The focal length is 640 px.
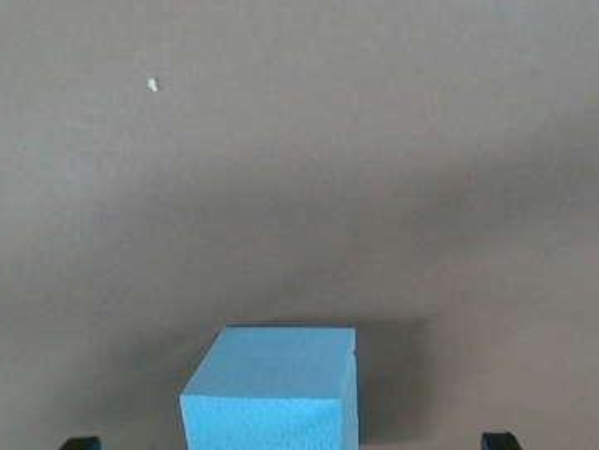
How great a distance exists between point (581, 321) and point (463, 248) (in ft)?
0.19

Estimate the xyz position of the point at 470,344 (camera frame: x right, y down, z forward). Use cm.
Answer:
(7.3, 5.1, 27.3)

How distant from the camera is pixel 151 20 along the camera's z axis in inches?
10.16

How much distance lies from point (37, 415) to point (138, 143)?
0.14m

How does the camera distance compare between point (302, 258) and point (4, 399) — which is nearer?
point (302, 258)

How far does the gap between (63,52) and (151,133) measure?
48 mm

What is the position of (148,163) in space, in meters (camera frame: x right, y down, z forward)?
(-0.063, -0.026, 0.274)

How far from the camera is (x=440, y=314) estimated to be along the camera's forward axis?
27.1cm

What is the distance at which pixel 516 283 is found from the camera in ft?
0.86

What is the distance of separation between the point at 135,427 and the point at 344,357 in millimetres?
118

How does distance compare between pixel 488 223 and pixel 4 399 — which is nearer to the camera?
pixel 488 223

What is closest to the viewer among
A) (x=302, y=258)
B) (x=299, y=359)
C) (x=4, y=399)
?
(x=299, y=359)

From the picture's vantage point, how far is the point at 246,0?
25.0cm

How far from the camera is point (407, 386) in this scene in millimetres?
282

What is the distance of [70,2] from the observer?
0.857 ft

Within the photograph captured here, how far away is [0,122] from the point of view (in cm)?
27.8

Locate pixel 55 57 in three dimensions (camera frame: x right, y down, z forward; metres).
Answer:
(-0.100, -0.069, 0.268)

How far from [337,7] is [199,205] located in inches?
3.89

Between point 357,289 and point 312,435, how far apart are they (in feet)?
0.23

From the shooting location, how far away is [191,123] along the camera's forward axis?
266mm

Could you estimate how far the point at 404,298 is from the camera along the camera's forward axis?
0.27m

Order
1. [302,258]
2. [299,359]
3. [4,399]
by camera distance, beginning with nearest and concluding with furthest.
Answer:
1. [299,359]
2. [302,258]
3. [4,399]

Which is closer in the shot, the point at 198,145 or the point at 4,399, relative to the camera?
the point at 198,145
